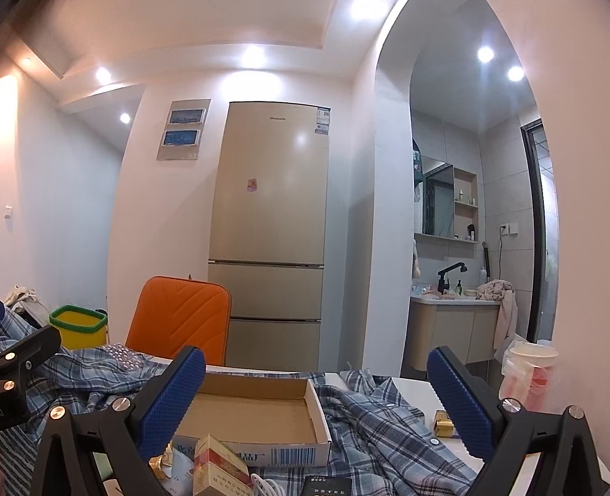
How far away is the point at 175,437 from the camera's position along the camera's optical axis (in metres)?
0.210

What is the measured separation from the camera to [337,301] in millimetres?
1728

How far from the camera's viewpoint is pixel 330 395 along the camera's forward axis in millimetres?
395

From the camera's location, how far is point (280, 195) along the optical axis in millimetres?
1201

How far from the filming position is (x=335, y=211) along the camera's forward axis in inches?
69.48

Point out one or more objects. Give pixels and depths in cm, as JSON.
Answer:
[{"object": "plastic cup", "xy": [530, 372], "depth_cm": 23.7}, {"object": "small gold pack", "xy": [443, 425], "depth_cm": 27.6}]

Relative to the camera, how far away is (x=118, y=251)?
1.556 m

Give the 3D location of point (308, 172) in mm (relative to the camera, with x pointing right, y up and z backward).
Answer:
(13, 357, -1226)

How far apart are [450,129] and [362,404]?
7.669 feet

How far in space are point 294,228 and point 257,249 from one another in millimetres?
191

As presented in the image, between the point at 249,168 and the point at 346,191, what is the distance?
0.800 metres

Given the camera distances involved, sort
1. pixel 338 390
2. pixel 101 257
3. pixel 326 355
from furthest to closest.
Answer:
pixel 101 257 > pixel 326 355 > pixel 338 390

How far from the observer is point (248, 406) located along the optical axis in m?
0.365

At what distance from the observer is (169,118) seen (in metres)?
1.656

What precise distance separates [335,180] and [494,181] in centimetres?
136.5

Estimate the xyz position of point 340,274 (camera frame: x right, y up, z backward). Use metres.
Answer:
(0.233, -0.176, -1.742)

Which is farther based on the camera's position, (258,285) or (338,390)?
(258,285)

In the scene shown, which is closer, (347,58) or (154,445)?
(154,445)
